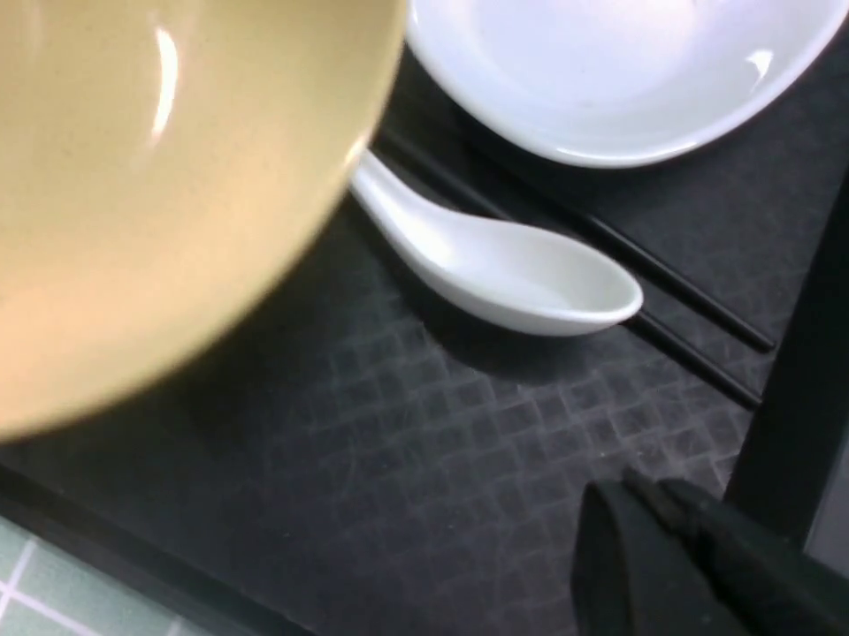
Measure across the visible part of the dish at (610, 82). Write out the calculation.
Real size ≈ 10.8 cm
Edge pixels: (438, 83), (791, 83)
Size in pixels = 791 - 438 = 353 px
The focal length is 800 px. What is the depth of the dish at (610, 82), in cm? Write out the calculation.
Distance = focal length · real size / size in pixels = 800 · 10.8 / 353 = 24.5 cm
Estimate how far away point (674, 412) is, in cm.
24.2
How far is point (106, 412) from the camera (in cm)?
25.0
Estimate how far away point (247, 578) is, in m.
0.235
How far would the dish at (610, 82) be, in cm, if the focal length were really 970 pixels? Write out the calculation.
Distance = focal length · real size / size in pixels = 970 · 10.8 / 353 = 29.7 cm
